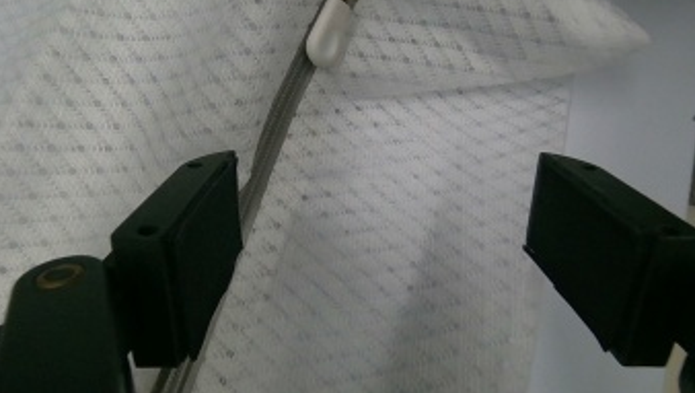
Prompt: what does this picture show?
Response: two black gripper fingers are open above a white mesh fabric item with a grey zipper.

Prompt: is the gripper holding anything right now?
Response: no, it looks open and empty

Prompt: Tell which is farther away: point x=83, y=280 or point x=342, y=151.
Response: Point x=342, y=151

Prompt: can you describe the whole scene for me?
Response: a white mesh fabric item with a diamond-like pattern lies on a pale surface, with a grey zipper running along it and a light-coloured pull near the top. the black fingers of a gripper reach in from the left and right, spread apart. the lighting is fairly dim.

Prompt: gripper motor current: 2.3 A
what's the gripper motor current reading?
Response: the gripper motor current is 2.3 A.

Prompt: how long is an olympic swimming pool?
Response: an olympic swimming pool is 50 metres long.

